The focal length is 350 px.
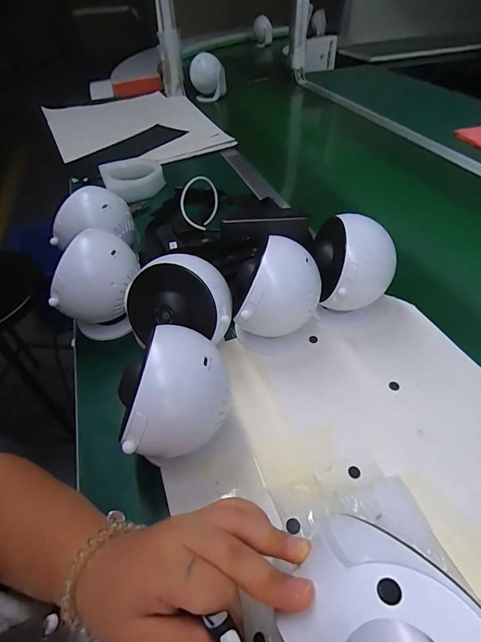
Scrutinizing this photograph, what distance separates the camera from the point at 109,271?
379mm

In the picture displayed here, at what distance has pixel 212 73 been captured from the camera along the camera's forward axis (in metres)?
1.082

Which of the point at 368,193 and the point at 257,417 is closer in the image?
the point at 257,417

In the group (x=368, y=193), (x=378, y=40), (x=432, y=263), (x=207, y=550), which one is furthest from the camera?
(x=378, y=40)

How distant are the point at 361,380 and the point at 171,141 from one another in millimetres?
797

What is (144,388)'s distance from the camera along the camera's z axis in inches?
10.06

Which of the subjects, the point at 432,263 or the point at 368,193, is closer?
the point at 432,263

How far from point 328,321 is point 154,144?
2.232 ft

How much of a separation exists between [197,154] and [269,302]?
24.94 inches

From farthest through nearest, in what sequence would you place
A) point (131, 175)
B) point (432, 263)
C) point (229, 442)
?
point (432, 263) > point (131, 175) > point (229, 442)

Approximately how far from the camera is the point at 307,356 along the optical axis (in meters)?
0.408

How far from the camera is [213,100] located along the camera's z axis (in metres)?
1.194

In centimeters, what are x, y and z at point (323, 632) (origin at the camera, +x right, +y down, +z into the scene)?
(3.6, 13.8, 15.6)

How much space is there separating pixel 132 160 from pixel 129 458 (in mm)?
582

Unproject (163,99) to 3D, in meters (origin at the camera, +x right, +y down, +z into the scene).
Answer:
(-0.267, -0.768, 1.219)

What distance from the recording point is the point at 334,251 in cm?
38.8

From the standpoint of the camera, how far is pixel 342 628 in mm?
154

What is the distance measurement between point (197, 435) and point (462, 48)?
8.317 ft

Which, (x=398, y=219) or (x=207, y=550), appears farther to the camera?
(x=398, y=219)

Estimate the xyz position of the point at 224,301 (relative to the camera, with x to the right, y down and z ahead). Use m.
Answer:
(-0.015, -0.019, 0.342)

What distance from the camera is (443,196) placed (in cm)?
112.8

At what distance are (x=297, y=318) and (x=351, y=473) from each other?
0.155 m

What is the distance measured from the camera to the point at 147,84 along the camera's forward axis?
1.242m
